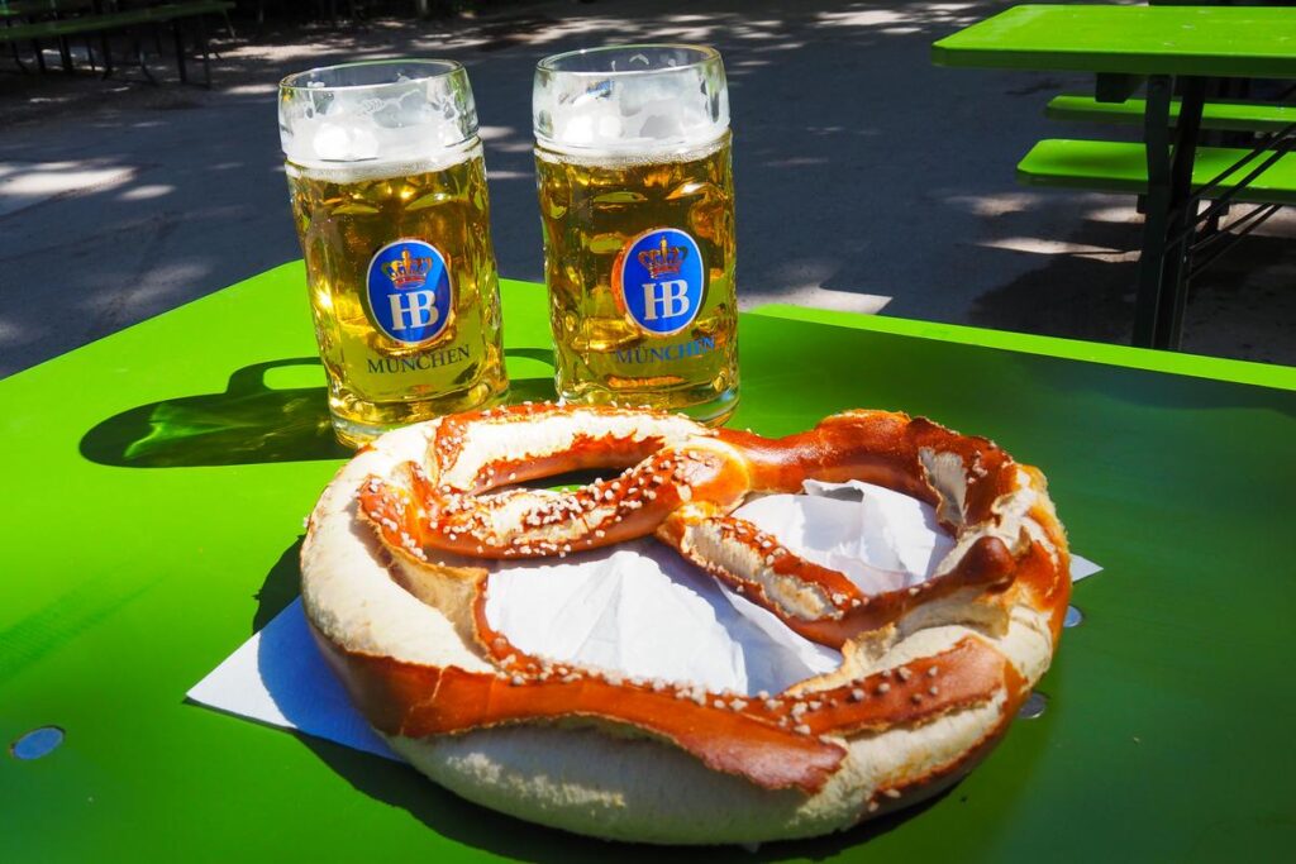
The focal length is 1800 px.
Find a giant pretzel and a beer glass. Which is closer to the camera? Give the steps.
Giant pretzel: pixel (681, 731), depth ≈ 68.3 cm
Beer glass: pixel (395, 240), depth ≈ 89.1 cm
Depths: 68.3 < 89.1
Closer to the camera: giant pretzel
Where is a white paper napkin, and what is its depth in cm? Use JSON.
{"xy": [623, 611], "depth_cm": 80.2}
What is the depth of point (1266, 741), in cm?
73.0
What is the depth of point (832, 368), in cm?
105.8
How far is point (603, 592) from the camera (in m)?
0.818
